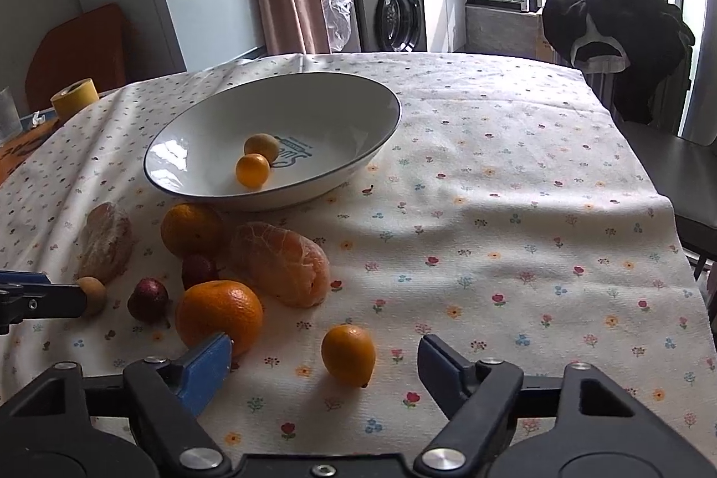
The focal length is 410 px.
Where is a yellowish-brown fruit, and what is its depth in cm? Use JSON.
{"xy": [266, 146], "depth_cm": 31.7}
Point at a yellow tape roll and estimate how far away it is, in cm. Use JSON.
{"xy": [69, 101], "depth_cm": 55.7}
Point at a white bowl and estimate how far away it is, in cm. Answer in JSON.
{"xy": [331, 121], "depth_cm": 35.8}
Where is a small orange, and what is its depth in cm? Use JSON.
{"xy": [217, 306], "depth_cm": 18.8}
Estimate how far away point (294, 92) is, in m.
0.39
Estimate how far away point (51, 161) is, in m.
0.46
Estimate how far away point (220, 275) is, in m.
0.25
